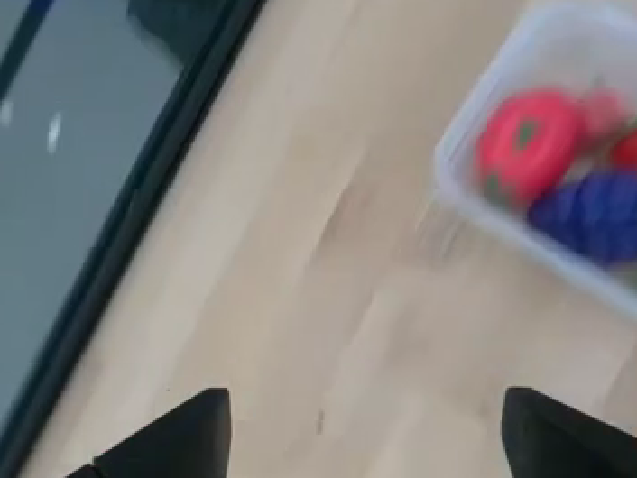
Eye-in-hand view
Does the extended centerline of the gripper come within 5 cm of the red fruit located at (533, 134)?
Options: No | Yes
No
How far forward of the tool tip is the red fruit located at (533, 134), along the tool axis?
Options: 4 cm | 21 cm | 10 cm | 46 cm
21 cm
